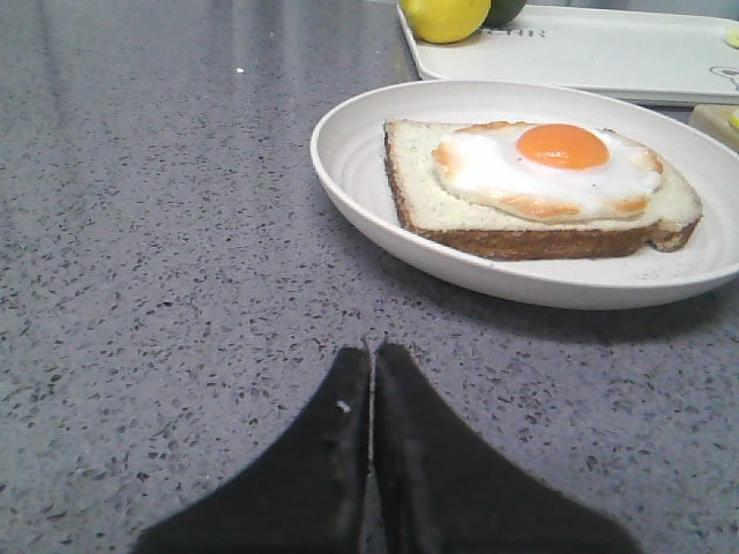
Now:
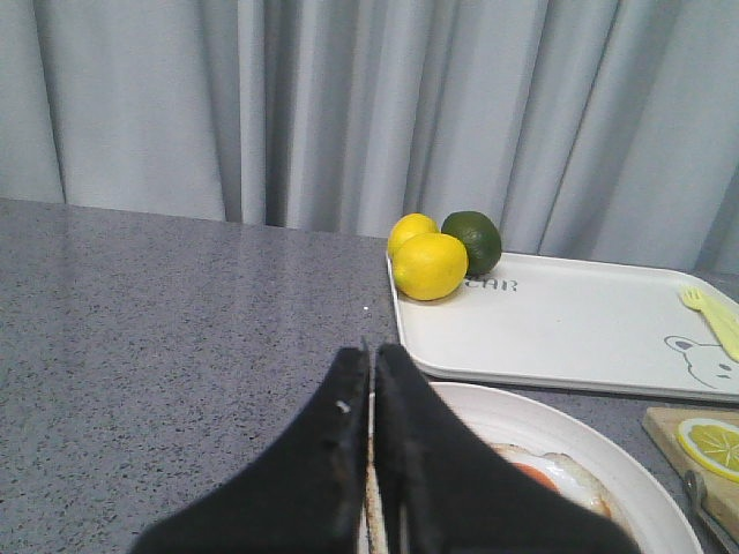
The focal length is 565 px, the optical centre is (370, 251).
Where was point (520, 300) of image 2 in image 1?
[548, 44]
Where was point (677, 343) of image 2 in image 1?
[723, 71]
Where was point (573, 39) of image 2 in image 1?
out of view
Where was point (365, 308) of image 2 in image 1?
[376, 52]
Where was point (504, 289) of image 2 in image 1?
[530, 36]
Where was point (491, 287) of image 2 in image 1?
[516, 35]
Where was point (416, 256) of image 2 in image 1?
out of view
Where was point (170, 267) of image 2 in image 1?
[156, 23]
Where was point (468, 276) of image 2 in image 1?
[489, 25]
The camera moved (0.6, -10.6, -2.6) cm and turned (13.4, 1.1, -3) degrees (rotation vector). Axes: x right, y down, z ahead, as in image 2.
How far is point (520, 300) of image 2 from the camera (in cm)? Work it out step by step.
Match in image 1: (548, 44)
Lens distortion: small
Corrected for the turn = (548, 44) rotated by (-13.4, -1.1, 3) degrees = (534, 194)
Shift in y = 194 − 300 = -106 px
Pixels from centre = 194 − 251 = -57 px
Depth = (focal length × move down − pixels from centre × move ahead) / shift = (565 × (-10.6) − (-57) × (-2.6)) / (-106) = (-5989 − 148.2) / (-106) = -6137.2 / (-106) = 57.9 cm
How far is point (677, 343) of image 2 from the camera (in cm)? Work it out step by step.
Match in image 1: (723, 71)
Lens distortion: small
Corrected for the turn = (723, 71) rotated by (-13.4, -1.1, 3) degrees = (699, 227)
Shift in y = 227 − 343 = -116 px
Pixels from centre = 227 − 251 = -24 px
Depth = (focal length × move down − pixels from centre × move ahead) / shift = (565 × (-10.6) − (-24) × (-2.6)) / (-116) = (-5989 − 62.4) / (-116) = -6051.4 / (-116) = 52.2 cm
